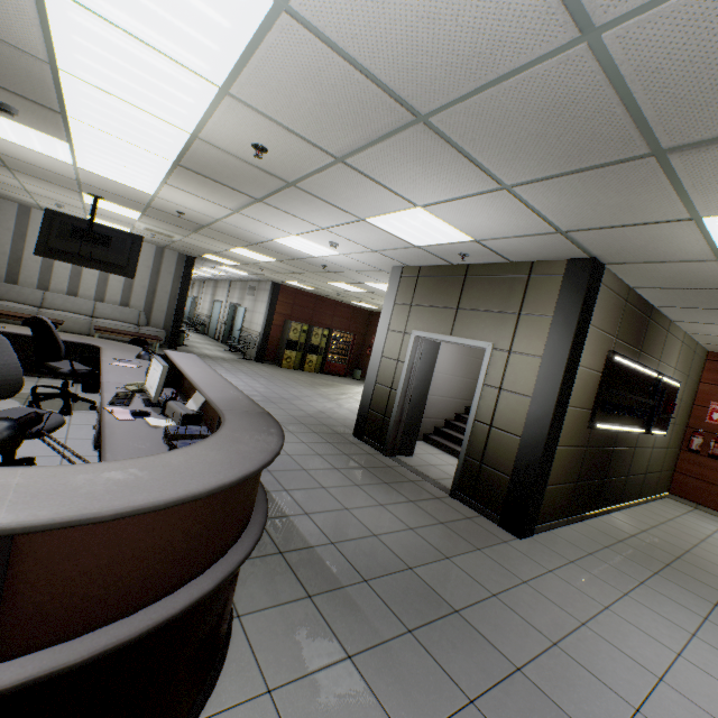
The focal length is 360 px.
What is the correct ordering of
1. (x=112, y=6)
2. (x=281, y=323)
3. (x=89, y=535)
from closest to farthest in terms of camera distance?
(x=89, y=535) → (x=112, y=6) → (x=281, y=323)

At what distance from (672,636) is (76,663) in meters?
4.21

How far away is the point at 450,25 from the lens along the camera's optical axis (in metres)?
1.63

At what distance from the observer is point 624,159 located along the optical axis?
2.28 m

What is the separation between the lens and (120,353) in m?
5.43

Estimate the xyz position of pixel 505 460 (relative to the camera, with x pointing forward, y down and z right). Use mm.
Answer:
(4445, 1257, 1813)

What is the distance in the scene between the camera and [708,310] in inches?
192

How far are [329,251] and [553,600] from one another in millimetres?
5931

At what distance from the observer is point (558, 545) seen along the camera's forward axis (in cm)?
420

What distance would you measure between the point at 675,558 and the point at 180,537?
6152mm

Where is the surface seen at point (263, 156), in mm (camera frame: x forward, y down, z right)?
(3402, -1919, -909)

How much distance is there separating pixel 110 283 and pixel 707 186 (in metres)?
13.5

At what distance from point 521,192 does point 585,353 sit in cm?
234

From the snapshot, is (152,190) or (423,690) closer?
(423,690)

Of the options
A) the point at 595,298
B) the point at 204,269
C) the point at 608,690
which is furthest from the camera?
the point at 204,269

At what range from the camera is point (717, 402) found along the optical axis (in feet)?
24.5

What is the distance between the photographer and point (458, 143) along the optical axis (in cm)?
248

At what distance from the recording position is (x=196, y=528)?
4.32 ft

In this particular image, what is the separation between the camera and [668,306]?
17.0ft

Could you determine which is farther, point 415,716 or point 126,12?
point 126,12

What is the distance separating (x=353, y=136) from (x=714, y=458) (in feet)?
30.5

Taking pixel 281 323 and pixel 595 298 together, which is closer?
pixel 595 298

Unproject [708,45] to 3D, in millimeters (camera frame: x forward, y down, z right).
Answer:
(1452, -1268, 1414)
